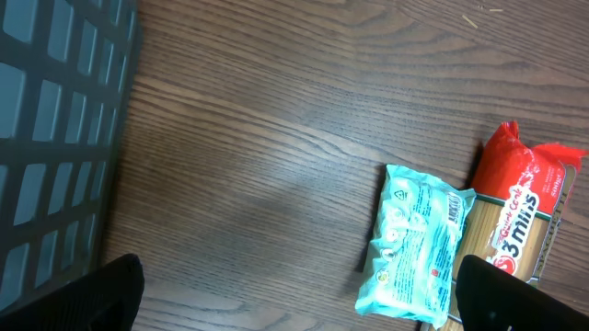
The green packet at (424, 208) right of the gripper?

yep

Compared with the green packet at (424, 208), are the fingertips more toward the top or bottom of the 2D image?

The fingertips are nearer the bottom of the 2D image than the green packet at (424, 208).

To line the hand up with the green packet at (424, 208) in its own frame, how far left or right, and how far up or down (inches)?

It's 4.3 inches to the right and 2.7 inches down.

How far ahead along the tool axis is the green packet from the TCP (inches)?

The green packet is 5.5 inches ahead.

